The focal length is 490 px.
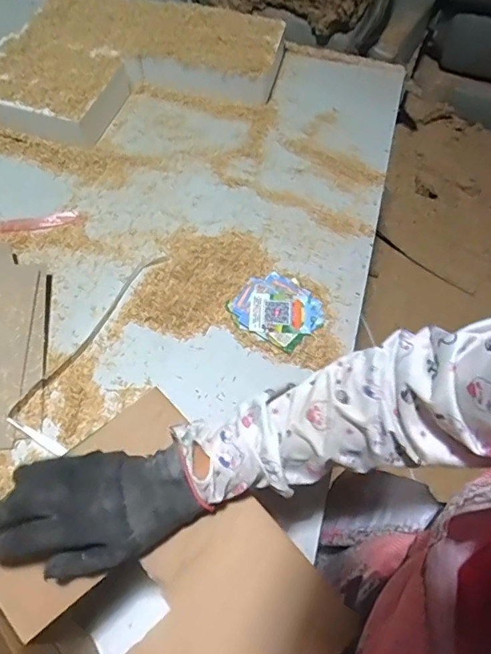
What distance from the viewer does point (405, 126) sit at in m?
1.78

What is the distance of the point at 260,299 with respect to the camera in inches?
27.02

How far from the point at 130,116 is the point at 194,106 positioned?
4.90 inches

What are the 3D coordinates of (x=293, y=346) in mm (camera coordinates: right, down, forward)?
(64, 26, 658)

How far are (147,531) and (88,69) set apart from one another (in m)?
0.81

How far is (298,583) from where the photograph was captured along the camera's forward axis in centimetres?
37.7

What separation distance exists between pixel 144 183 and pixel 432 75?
1.68 meters

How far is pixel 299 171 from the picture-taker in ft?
2.70

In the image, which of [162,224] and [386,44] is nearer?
[162,224]

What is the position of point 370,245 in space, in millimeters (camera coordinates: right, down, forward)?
(196, -129, 757)

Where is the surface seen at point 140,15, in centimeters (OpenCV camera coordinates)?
(-21.2, -62.8, 94.2)

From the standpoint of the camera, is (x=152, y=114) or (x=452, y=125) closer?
(x=152, y=114)

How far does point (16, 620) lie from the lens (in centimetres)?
37.2

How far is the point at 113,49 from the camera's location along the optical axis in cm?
88.2

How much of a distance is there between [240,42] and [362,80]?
0.845 ft

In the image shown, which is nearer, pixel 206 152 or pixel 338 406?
pixel 338 406

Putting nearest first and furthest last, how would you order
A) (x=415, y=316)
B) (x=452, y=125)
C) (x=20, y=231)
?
(x=20, y=231) < (x=415, y=316) < (x=452, y=125)

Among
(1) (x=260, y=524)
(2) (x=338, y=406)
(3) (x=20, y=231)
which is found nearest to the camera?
(2) (x=338, y=406)

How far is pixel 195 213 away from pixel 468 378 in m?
0.56

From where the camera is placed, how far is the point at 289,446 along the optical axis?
0.36 meters

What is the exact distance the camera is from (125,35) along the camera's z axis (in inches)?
35.99

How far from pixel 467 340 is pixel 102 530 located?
10.77 inches

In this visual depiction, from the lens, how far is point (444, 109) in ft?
5.85
